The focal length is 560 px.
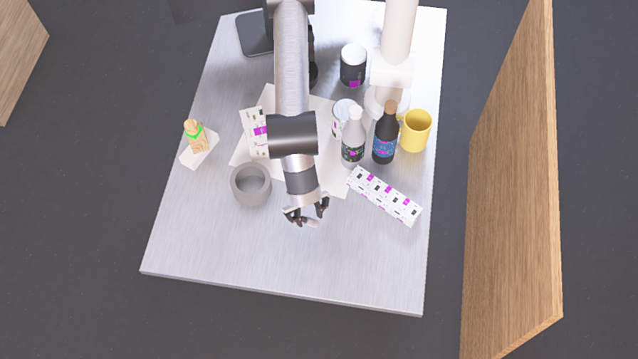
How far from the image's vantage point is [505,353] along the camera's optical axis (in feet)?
4.814

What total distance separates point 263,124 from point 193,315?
3.034 ft

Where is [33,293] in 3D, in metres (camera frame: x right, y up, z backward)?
(-1.065, -0.426, -2.103)

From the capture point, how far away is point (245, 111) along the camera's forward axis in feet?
4.868

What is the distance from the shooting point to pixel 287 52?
118.6cm

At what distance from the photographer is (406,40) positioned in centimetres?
134.0

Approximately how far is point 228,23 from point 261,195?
24.36 inches

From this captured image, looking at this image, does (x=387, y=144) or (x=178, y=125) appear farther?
(x=178, y=125)

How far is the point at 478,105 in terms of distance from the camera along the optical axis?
2.462 metres

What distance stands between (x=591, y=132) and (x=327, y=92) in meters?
1.377

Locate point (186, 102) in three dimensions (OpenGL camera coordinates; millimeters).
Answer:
(-583, 341, -2493)

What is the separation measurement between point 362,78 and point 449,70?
3.610 ft

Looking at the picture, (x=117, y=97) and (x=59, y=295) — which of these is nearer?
(x=59, y=295)

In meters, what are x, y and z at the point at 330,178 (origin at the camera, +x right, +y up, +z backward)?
(0.029, 0.003, -1.471)

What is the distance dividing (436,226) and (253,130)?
3.354 feet

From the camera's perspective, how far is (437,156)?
7.699 ft

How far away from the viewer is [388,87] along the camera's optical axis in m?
1.447

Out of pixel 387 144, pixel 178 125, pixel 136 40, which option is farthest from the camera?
pixel 136 40

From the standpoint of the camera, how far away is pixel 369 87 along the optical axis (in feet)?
5.119

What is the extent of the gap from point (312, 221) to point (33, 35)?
1.968 m

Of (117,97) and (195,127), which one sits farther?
(117,97)

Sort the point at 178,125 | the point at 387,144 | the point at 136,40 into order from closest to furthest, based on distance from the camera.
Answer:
the point at 387,144 → the point at 178,125 → the point at 136,40

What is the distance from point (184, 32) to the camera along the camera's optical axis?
8.791 ft
